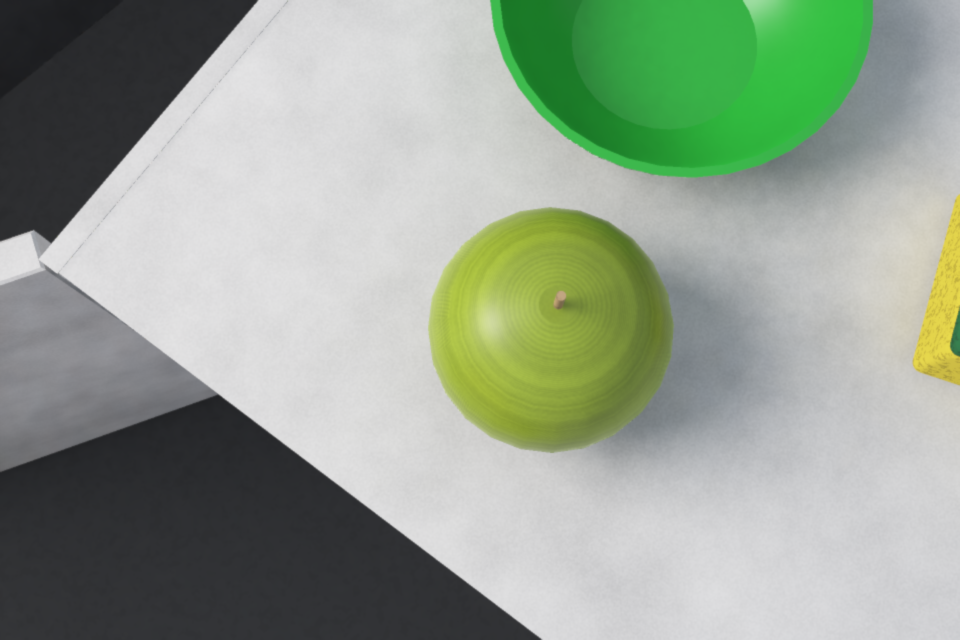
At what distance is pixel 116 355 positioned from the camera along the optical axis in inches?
18.96

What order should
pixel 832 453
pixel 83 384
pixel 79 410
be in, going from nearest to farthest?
1. pixel 832 453
2. pixel 83 384
3. pixel 79 410

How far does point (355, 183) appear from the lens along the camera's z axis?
0.368 metres

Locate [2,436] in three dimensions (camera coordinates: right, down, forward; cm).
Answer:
(-22.9, 5.6, 54.3)

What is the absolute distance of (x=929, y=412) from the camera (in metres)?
0.354

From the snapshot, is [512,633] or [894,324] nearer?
[894,324]

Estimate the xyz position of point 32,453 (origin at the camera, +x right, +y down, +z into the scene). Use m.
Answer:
(-0.236, 0.071, 0.598)

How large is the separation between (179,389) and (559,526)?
0.969 feet

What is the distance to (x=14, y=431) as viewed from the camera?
542mm

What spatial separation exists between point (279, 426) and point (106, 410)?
24.9cm

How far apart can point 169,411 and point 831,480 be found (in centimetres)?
38.8

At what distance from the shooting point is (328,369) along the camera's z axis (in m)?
0.355

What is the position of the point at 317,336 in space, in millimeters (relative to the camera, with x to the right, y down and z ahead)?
(-51, 5, 358)

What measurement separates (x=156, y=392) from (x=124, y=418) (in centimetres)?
4.1

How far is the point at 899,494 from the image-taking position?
0.348 meters

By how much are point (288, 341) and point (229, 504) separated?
0.924 ft

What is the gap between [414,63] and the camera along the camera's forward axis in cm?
37.7

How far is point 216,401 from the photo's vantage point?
2.047 feet

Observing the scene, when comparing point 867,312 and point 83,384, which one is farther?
point 83,384

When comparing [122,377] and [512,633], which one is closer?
[122,377]

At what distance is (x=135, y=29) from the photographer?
670mm

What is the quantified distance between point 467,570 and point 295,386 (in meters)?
0.078

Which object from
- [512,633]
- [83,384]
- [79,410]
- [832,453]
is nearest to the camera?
[832,453]
